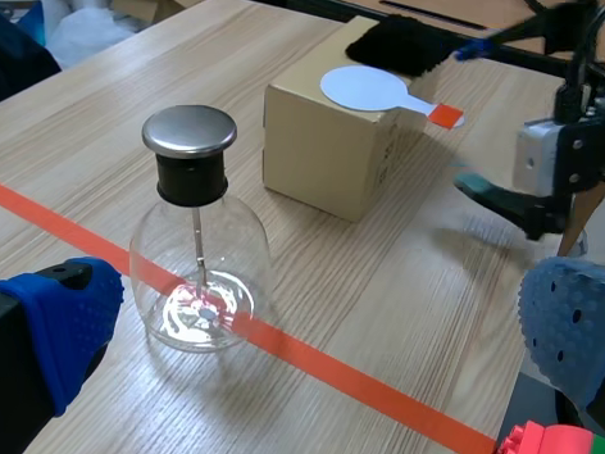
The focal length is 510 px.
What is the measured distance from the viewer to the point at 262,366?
13.25 inches

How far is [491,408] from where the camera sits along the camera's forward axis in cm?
32.4

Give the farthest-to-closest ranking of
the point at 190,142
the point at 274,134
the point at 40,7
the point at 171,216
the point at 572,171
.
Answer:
the point at 40,7, the point at 274,134, the point at 572,171, the point at 171,216, the point at 190,142

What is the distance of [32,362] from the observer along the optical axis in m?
0.083

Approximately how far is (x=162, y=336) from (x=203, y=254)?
73 mm

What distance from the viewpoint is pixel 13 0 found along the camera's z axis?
6.921 ft

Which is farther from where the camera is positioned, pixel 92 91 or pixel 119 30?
pixel 119 30

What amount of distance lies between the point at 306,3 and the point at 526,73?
36.9 centimetres

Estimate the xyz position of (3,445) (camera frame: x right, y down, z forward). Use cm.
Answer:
(-4.8, 3.5, 7.6)

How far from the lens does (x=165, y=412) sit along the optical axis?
1.011 ft

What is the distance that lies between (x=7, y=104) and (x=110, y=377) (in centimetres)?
38.8

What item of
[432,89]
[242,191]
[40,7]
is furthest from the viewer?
[40,7]

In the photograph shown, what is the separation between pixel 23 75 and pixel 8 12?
1782 mm

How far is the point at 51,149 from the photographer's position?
1.635 feet

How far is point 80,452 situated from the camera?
0.941 feet

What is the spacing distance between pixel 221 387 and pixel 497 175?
343 mm

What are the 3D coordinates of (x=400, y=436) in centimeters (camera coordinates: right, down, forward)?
(6.1, 13.0, 30.6)

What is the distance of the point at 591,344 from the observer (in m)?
0.089

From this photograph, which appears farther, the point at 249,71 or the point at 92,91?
the point at 249,71

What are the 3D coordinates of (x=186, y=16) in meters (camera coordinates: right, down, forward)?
(-0.169, -0.305, 0.742)

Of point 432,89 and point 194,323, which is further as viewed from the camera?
point 432,89

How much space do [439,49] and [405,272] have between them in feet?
0.641

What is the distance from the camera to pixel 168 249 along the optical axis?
294 millimetres
